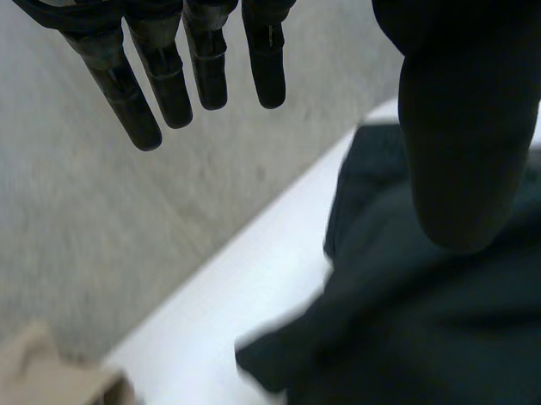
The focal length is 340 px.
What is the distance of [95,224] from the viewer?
0.59 m

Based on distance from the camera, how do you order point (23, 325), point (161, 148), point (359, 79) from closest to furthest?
point (23, 325) < point (161, 148) < point (359, 79)

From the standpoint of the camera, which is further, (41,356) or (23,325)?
(23,325)

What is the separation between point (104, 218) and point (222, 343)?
34.1 cm

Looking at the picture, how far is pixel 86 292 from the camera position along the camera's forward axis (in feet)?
1.90

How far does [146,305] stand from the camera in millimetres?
629

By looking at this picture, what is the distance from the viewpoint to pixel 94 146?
0.60m

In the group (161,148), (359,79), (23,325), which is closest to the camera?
(23,325)

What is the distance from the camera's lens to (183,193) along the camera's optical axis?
0.68 m

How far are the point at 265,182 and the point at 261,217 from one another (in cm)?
8.9

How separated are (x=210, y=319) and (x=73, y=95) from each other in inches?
17.75

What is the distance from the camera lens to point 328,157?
32.31 inches

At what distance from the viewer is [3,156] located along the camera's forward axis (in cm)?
53.1

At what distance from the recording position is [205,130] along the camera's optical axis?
0.71m

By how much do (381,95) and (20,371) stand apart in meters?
1.00

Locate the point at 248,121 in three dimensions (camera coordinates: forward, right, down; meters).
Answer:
(0.759, -0.048, -0.181)

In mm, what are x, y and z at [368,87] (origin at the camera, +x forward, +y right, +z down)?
(962, 280, -329)

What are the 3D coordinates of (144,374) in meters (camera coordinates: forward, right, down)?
(0.448, -0.170, 0.231)

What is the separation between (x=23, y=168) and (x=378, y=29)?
96.5 centimetres

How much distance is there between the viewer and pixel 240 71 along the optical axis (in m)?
0.76

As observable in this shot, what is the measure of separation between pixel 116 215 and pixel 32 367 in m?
0.29

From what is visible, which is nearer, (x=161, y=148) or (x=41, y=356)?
(x=41, y=356)

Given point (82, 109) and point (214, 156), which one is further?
point (214, 156)
